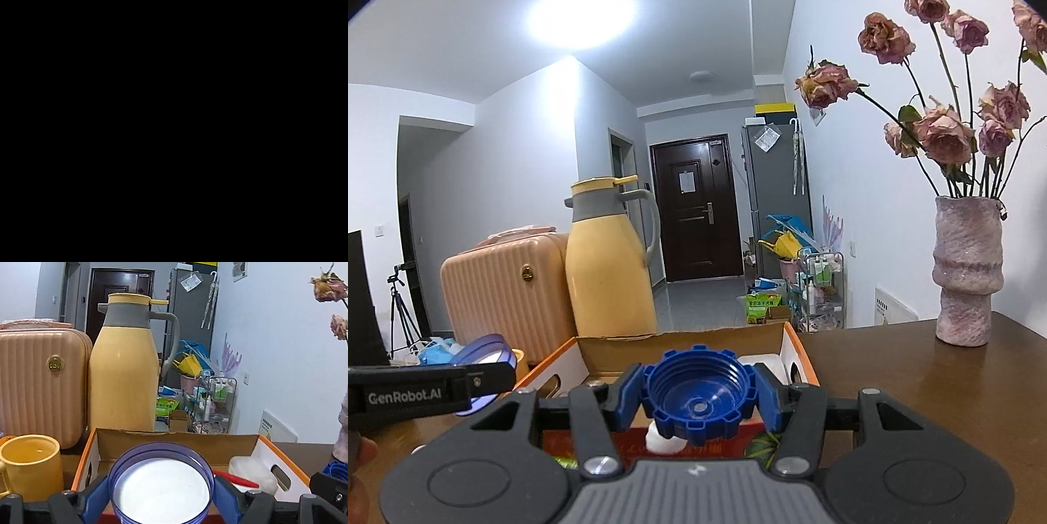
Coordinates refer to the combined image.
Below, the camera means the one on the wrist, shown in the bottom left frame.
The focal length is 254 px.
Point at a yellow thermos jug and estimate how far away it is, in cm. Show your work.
Position in the image: (124, 370)
Edges: (121, 429), (143, 294)
Size in pixels = sqrt((143 - 121)^2 + (429 - 294)^2) = 137 px
Physical size ≈ 25.2 cm
Depth = focal length * physical size / size in pixels = 254 * 25.2 / 137 = 46.7 cm
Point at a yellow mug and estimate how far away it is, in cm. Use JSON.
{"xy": [30, 469], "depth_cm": 29.4}
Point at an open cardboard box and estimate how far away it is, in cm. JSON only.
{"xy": [268, 455], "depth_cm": 44.3}
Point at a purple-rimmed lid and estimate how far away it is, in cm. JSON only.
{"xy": [161, 490], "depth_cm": 15.2}
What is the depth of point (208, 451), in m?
0.48
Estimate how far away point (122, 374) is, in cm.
43.6
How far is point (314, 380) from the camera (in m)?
1.03
